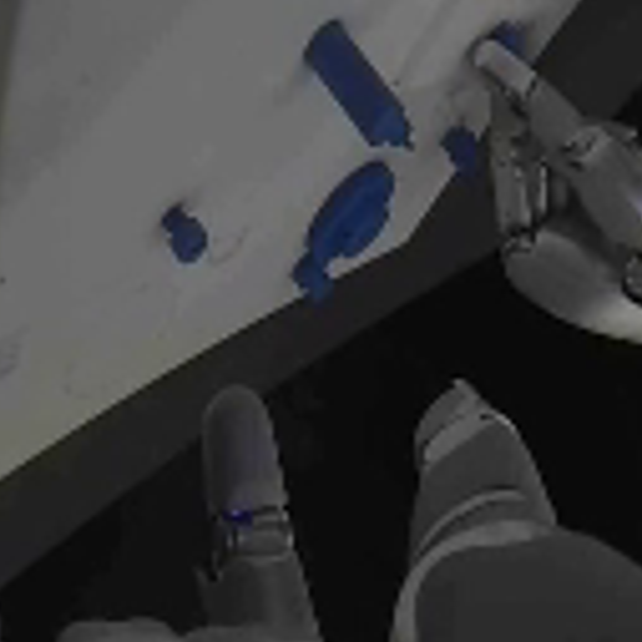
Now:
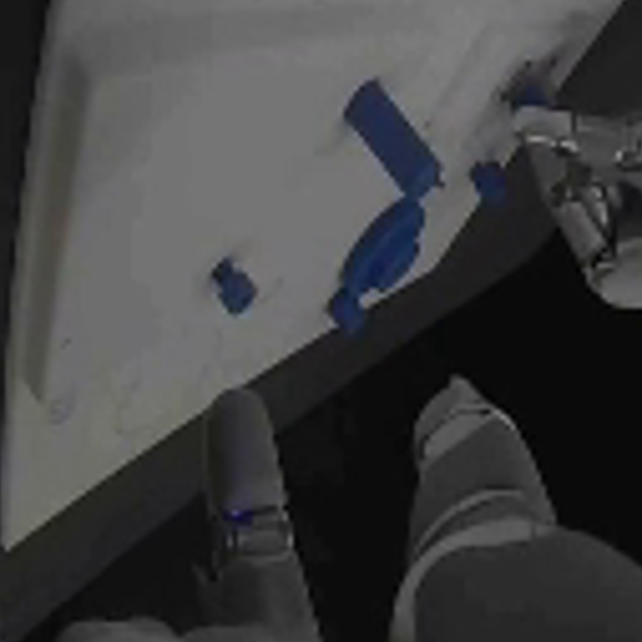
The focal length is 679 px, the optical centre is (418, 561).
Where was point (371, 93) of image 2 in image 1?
[333, 35]
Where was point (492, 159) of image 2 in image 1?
[465, 127]
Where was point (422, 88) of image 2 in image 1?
[389, 38]
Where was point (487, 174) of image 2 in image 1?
[461, 143]
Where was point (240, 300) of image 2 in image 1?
[191, 250]
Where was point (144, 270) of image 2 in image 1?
[87, 208]
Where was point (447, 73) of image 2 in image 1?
[416, 25]
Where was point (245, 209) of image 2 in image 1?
[197, 151]
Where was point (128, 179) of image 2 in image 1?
[67, 104]
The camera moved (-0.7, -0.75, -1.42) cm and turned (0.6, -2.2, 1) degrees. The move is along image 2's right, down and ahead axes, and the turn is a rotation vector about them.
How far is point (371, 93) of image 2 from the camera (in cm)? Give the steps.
Same point in image 1: (333, 35)
Lens distortion: too large to triangulate
Estimated depth ≈ 22.0 cm
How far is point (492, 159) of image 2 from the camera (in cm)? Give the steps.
Same point in image 1: (465, 127)
Lens distortion: too large to triangulate
Estimated depth ≈ 43.7 cm
